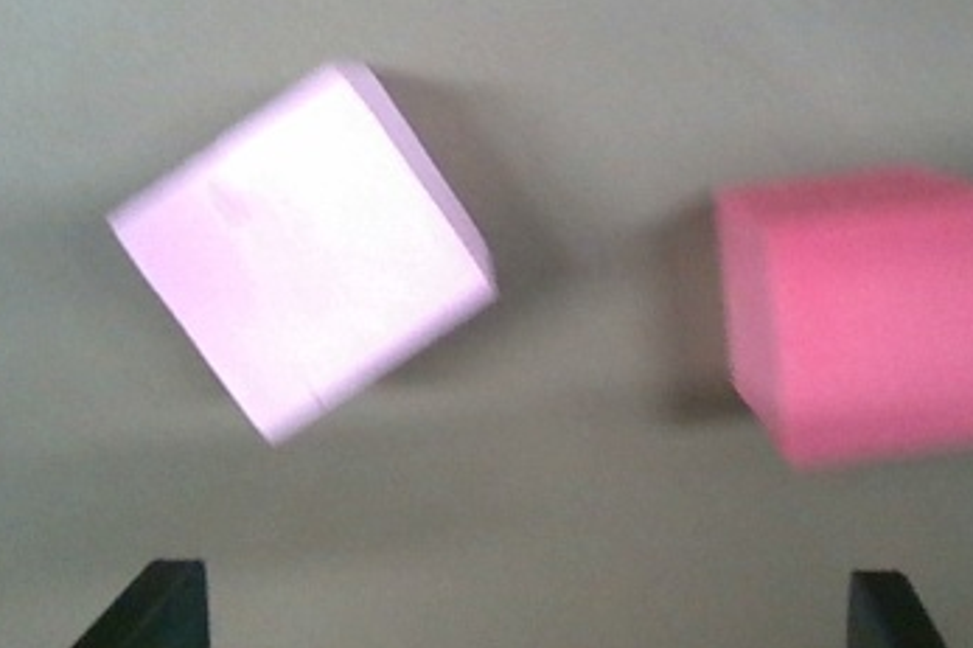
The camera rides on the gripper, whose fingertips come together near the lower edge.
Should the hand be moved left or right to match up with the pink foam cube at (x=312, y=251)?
Should be left.
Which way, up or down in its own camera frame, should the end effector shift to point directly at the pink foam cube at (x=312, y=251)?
Camera frame says up.
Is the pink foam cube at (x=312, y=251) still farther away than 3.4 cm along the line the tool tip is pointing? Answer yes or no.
Yes.
